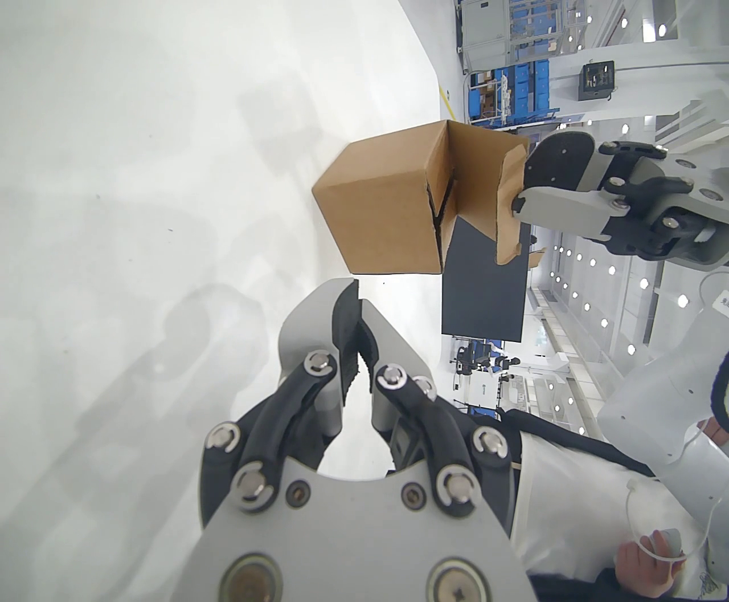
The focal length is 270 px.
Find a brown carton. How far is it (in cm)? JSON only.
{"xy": [390, 199], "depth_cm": 18.0}
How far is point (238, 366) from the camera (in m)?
0.147
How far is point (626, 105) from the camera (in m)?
4.442
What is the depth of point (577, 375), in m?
5.658
